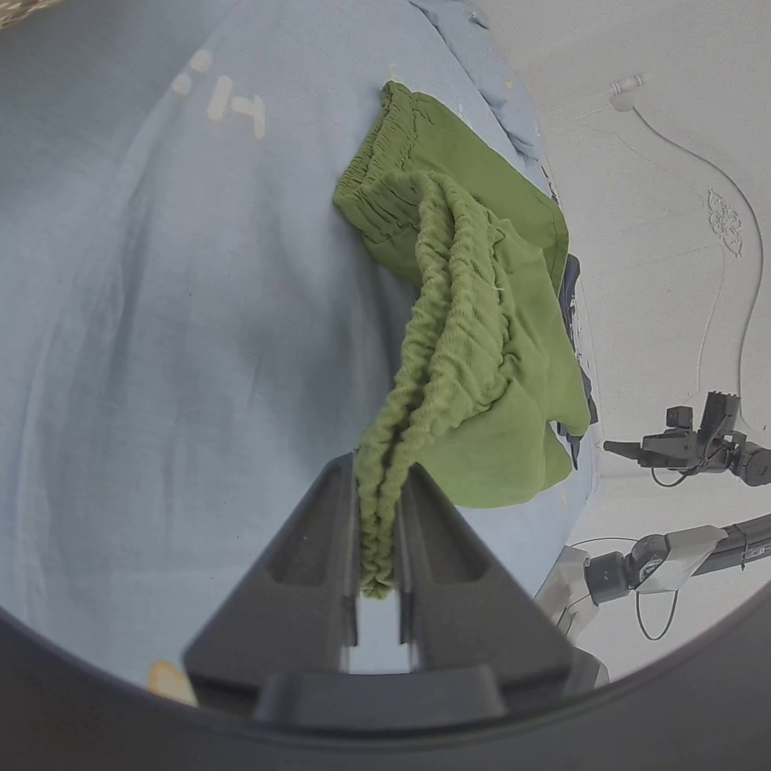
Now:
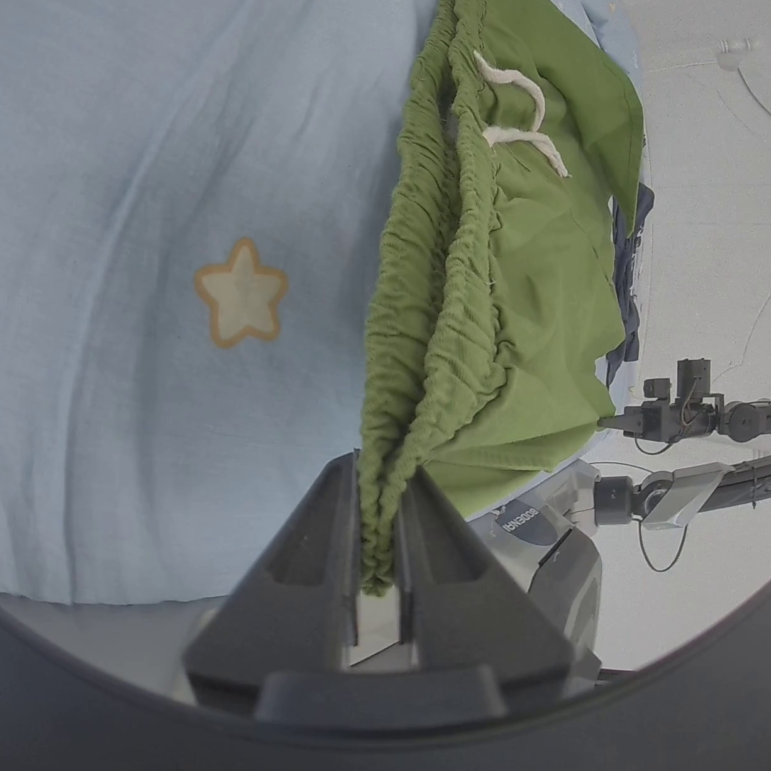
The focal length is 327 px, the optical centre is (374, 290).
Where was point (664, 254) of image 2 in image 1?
[598, 309]
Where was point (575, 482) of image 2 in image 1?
[565, 575]
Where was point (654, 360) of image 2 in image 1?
[613, 418]
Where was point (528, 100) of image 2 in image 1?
hidden
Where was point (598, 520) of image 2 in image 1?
[595, 600]
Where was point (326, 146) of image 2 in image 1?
[202, 530]
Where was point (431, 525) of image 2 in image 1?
on the gripper
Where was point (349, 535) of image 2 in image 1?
on the gripper
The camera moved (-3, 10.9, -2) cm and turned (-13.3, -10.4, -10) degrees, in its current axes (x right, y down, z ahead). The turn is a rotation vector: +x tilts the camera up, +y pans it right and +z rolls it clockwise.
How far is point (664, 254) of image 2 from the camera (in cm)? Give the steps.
Same point in image 1: (598, 309)
Lens distortion: too large to triangulate
Depth by eye ≈ 78.0 cm
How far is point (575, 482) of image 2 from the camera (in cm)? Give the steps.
Same point in image 1: (565, 575)
Lens distortion: too large to triangulate
Depth by eye ≈ 43.3 cm
